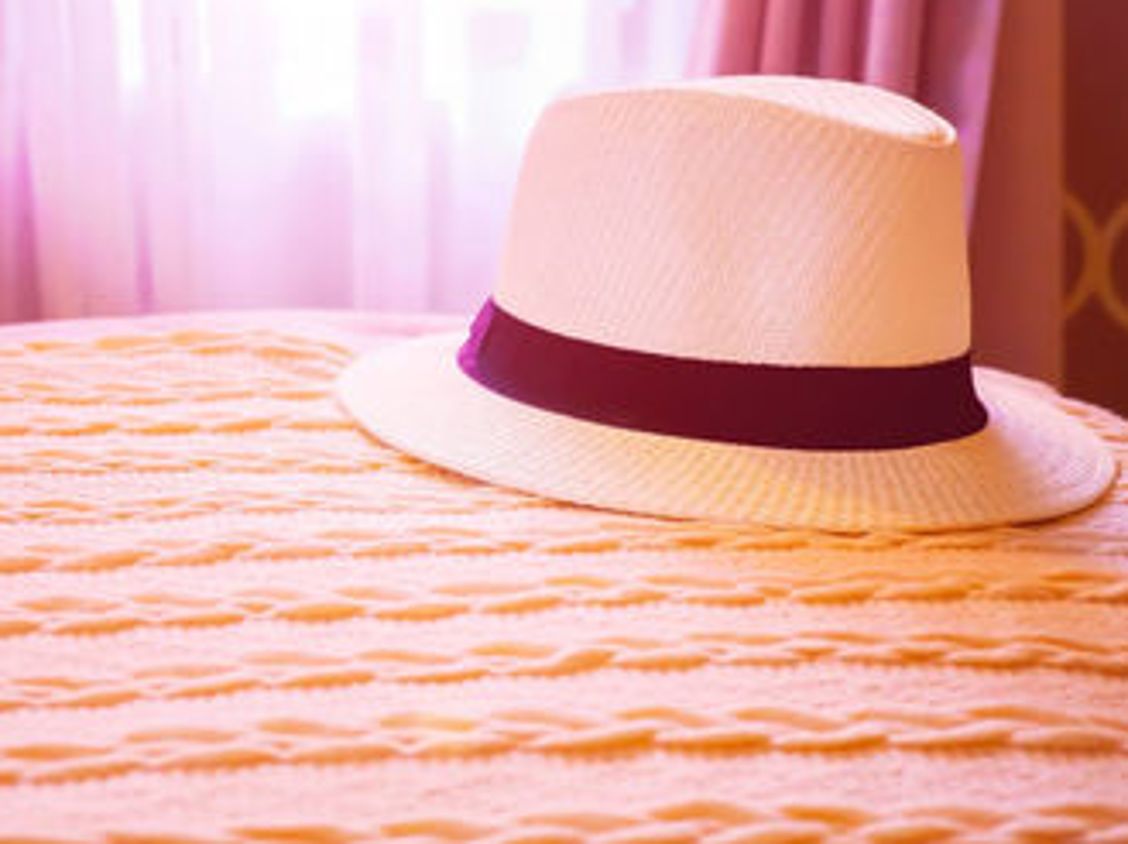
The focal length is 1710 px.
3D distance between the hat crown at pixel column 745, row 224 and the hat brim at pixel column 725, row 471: 8.8 cm
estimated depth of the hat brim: 60.7 cm
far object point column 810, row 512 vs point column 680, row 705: Point column 810, row 512
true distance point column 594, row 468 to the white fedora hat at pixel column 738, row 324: 7.2 cm
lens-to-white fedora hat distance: 60.8 cm
